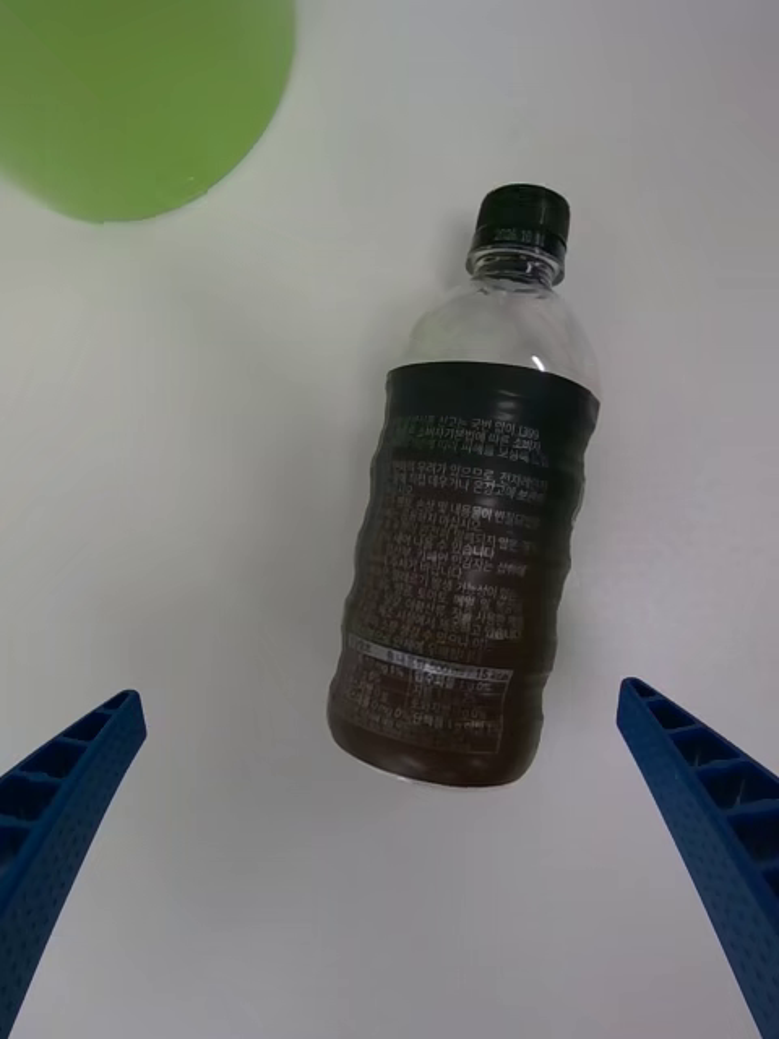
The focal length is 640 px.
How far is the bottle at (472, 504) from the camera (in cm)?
19.3
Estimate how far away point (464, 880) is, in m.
0.238
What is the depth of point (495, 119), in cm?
24.8
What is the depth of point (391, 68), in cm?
25.6
